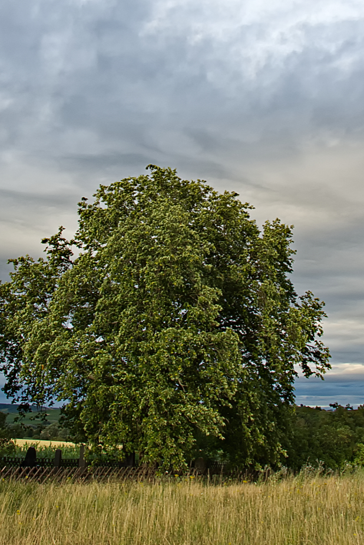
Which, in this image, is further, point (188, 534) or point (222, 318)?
point (222, 318)

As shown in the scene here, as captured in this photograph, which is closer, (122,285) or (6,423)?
(122,285)

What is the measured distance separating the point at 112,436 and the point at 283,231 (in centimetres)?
1080

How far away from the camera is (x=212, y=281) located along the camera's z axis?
72.9ft

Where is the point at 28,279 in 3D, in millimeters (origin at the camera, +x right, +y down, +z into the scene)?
(-6314, 322, 23490)

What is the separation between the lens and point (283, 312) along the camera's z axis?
869 inches

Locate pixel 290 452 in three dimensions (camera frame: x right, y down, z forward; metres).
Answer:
(6.03, 10.15, 34.07)

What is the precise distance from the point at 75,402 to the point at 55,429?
1371 inches

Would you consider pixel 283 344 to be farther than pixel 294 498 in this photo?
Yes

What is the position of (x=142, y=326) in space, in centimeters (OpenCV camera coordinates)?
(-139, 188, 2008)

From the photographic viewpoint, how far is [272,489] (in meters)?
12.7

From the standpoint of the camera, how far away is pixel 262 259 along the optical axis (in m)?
22.7

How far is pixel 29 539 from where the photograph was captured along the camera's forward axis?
7.18m

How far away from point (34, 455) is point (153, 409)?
28.7 ft

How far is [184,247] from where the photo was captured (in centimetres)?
1993

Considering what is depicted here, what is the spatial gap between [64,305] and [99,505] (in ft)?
36.3

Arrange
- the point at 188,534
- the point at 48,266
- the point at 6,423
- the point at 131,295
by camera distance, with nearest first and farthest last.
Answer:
the point at 188,534 → the point at 131,295 → the point at 48,266 → the point at 6,423

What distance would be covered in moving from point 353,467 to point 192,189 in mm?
12382

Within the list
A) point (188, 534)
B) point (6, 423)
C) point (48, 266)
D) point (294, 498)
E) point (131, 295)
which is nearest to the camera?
point (188, 534)

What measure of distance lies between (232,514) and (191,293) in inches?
460

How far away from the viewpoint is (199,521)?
30.3ft

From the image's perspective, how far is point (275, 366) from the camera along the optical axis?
21830mm

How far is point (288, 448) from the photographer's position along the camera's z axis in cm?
3225
